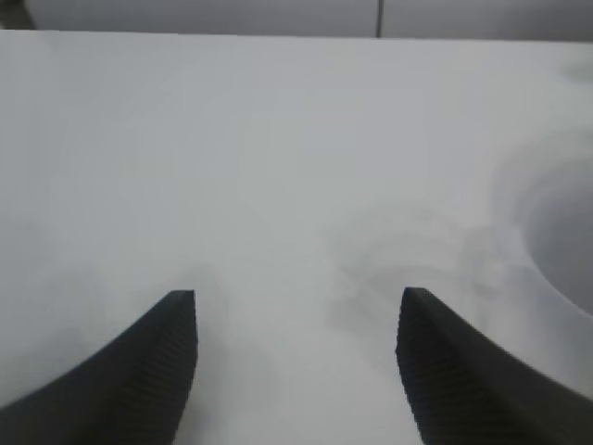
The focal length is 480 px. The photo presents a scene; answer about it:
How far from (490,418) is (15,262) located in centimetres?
29.4

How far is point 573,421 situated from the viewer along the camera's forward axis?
0.218 ft

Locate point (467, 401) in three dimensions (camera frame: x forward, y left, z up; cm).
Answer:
(8.2, -2.8, -3.2)

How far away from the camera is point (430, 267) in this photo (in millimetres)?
272

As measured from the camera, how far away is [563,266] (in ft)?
0.865

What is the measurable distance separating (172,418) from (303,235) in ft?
0.611

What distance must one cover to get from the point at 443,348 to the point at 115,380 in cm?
5.9

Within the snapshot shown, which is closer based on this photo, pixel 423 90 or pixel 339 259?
pixel 339 259

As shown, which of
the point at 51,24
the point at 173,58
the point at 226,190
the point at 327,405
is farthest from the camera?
the point at 51,24

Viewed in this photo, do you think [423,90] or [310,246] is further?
[423,90]

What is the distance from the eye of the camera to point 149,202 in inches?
12.33

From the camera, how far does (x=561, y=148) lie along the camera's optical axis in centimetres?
33.2

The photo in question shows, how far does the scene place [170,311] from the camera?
105 mm

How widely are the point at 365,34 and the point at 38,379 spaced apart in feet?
1.574

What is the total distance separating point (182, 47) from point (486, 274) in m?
0.338

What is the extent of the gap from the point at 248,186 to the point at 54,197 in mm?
129

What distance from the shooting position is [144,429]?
87 millimetres

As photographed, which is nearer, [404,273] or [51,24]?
[404,273]

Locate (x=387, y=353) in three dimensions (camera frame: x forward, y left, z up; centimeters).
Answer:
(24.0, -4.2, -7.0)

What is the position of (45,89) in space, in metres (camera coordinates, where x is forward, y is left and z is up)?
(0.404, 0.214, 0.102)

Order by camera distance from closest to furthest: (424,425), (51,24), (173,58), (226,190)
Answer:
(424,425) < (226,190) < (173,58) < (51,24)

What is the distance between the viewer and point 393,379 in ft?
0.759

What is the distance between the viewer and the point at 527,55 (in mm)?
419
